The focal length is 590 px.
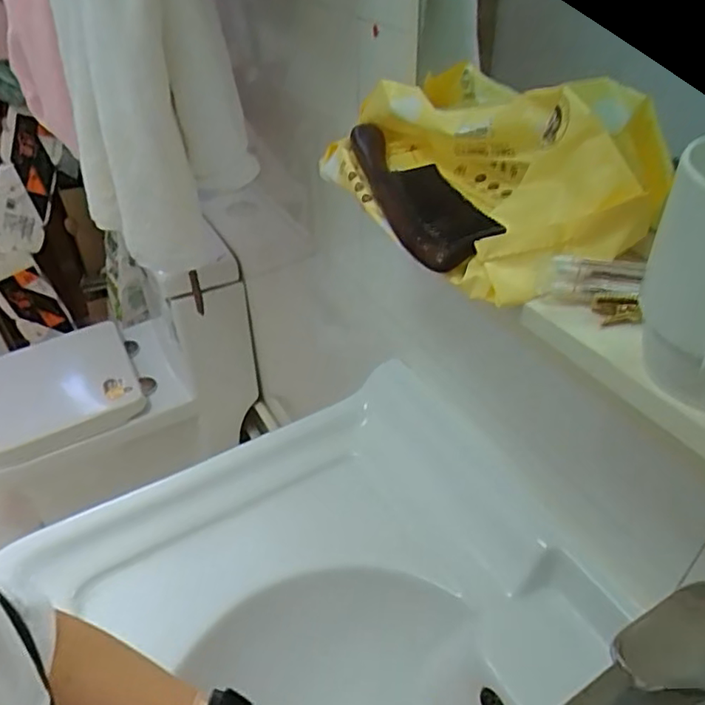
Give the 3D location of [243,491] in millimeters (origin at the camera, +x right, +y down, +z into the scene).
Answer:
(-112, 143, 607)

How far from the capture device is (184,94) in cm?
57.8

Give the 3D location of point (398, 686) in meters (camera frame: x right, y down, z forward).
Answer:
(0.039, 0.285, 0.505)

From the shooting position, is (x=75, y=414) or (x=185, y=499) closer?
(x=185, y=499)

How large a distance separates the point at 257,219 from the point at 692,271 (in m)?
1.113

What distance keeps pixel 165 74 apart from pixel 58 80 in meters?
0.250

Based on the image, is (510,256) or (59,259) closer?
(510,256)

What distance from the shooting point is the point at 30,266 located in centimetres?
168.5

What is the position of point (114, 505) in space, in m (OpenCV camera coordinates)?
(-0.235, 0.151, 0.583)

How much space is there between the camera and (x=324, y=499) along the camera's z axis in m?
0.607

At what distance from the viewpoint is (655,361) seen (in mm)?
258

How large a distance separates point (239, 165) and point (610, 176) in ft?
1.461

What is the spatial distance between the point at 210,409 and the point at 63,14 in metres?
0.931

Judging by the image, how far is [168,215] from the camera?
2.027ft

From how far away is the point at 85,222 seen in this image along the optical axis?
1.693 meters

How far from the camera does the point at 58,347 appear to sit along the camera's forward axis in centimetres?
147.6

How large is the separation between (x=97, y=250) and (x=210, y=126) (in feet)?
4.198

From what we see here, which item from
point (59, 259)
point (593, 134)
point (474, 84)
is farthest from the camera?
point (59, 259)

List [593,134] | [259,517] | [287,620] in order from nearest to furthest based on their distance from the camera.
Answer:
[593,134] < [287,620] < [259,517]

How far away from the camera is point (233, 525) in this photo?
0.590m

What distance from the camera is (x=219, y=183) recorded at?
673 millimetres

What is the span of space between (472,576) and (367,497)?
0.428 ft

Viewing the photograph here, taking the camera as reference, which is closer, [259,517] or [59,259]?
[259,517]
